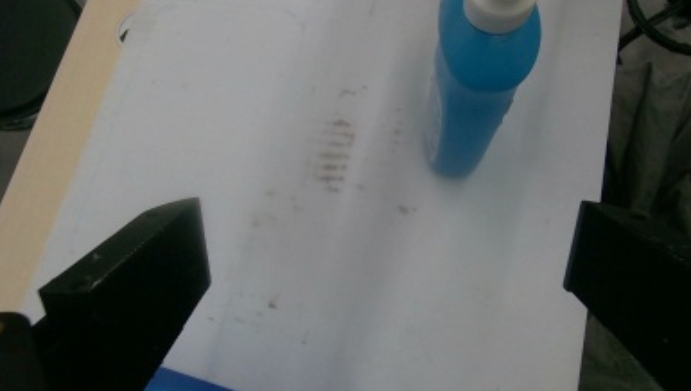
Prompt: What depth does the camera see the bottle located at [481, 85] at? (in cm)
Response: 20.6

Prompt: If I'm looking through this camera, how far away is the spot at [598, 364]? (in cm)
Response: 40.0

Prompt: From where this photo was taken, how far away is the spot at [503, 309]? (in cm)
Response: 32.2

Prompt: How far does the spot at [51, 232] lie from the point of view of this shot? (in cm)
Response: 39.2

